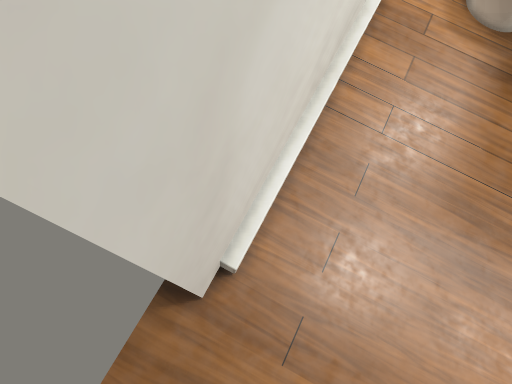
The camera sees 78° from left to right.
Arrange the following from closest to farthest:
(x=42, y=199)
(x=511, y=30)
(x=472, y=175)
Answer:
(x=42, y=199) → (x=472, y=175) → (x=511, y=30)

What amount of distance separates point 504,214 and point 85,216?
133.2cm

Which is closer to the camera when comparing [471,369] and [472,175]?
[471,369]

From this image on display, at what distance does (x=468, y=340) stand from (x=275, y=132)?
87.4cm

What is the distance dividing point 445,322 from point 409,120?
700 mm

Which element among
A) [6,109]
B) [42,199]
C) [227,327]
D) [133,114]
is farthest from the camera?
[227,327]

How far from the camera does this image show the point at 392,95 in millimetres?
1216

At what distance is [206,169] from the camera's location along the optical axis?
10.28 inches

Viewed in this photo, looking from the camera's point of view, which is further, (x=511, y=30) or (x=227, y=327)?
(x=511, y=30)

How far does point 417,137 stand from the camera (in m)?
1.160

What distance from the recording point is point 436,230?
3.412 feet

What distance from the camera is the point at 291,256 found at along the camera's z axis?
37.92 inches

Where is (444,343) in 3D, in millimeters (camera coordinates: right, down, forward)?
(549, 441, 919)

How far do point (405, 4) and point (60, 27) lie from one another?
1.697 meters

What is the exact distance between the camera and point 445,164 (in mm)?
1132

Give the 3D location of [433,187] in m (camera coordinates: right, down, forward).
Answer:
(0.615, -0.016, 1.094)

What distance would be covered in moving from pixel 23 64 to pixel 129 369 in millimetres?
936

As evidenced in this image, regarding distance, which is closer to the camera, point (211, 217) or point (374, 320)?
point (211, 217)

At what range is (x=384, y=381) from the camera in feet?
2.852

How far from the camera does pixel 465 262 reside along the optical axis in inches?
39.82

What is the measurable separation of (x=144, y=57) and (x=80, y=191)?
2.10 inches

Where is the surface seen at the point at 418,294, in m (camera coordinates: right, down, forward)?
(0.494, 0.312, 0.961)

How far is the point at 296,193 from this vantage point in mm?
1036
